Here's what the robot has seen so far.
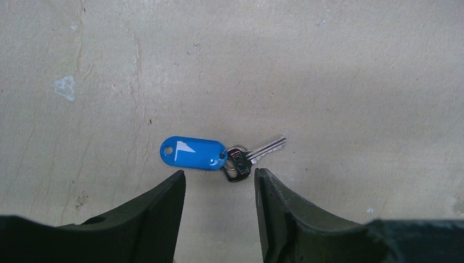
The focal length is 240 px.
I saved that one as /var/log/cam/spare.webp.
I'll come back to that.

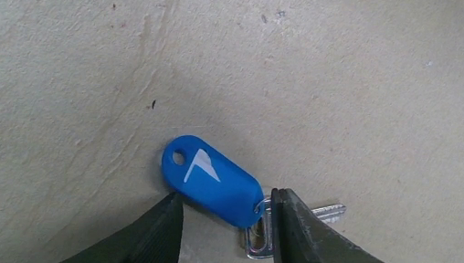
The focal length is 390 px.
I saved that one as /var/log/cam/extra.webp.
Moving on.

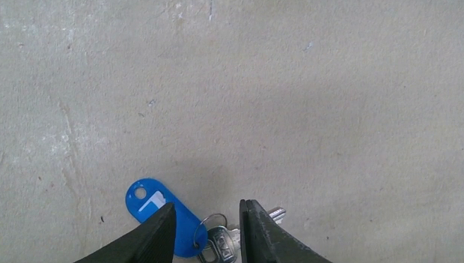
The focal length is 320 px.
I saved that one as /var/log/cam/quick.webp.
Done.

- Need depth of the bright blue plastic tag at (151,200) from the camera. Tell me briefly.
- Its depth is about 16.1 cm.
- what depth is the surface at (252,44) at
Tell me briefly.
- Roughly 17.5 cm from the viewpoint.
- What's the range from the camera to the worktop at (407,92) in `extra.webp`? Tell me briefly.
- 19.4 cm from the camera.
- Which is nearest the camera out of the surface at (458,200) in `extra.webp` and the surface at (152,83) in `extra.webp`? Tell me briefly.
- The surface at (152,83) in `extra.webp` is nearer.
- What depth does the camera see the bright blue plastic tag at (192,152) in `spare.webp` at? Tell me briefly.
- Roughly 17.1 cm.
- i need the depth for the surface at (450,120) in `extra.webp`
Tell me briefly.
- It's about 21.0 cm away.
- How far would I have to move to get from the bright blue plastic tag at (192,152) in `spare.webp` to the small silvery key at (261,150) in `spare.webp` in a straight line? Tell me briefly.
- About 5.1 cm.
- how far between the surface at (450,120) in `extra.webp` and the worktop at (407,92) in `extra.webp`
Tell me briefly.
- Roughly 3.8 cm.
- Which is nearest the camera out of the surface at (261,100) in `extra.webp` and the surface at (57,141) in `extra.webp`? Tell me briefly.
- The surface at (57,141) in `extra.webp`, by the look of it.
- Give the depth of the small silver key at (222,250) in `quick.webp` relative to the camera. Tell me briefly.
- Estimated at 16.8 cm.
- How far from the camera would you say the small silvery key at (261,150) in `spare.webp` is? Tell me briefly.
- It's roughly 17.7 cm from the lens.
